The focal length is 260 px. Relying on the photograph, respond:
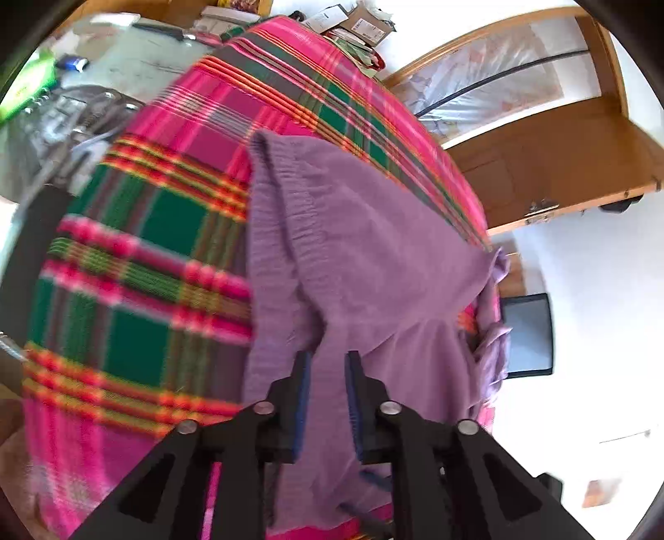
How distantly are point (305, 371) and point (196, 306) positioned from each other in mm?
81

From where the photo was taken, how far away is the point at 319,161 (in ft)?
0.693

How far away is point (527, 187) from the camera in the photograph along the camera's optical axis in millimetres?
904

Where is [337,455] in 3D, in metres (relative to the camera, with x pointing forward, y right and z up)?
(0.165, 0.006, -0.124)

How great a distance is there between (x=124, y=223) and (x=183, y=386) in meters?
0.105

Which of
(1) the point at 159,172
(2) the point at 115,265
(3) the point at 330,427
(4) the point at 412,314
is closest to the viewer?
(2) the point at 115,265

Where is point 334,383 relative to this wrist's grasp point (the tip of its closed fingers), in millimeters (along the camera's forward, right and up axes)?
(47, 4, -32)

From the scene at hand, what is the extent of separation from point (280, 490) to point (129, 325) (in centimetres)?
14.4

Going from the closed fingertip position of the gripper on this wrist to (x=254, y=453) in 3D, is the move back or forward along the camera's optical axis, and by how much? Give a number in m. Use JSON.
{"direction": "back", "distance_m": 0.073}

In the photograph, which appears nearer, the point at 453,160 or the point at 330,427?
the point at 330,427

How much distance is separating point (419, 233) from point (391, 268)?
0.093 meters

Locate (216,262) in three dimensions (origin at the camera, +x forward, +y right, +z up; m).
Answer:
(0.152, -0.072, 0.018)

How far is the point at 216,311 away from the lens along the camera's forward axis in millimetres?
146

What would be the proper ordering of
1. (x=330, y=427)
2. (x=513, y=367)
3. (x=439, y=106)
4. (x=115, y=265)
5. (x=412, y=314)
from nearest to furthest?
(x=115, y=265) → (x=330, y=427) → (x=412, y=314) → (x=513, y=367) → (x=439, y=106)

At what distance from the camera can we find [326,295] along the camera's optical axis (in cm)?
18.8

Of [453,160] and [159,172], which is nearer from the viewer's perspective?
[159,172]

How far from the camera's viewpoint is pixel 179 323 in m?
0.130

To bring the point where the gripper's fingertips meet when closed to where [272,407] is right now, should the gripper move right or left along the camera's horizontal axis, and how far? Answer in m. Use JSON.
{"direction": "left", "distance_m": 0.019}

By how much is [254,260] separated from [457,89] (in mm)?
1837

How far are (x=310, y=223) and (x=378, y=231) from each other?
2.91 inches

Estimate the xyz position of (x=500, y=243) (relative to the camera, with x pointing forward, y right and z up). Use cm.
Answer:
(132.4, 107.9, 30.1)

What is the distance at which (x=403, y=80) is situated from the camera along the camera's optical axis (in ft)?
3.177

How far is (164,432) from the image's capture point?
0.108 meters

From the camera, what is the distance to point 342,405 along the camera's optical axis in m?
0.177

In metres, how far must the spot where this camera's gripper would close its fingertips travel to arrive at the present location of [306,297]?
0.062

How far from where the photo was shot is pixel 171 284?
5.13 inches

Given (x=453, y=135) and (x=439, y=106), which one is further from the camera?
(x=453, y=135)
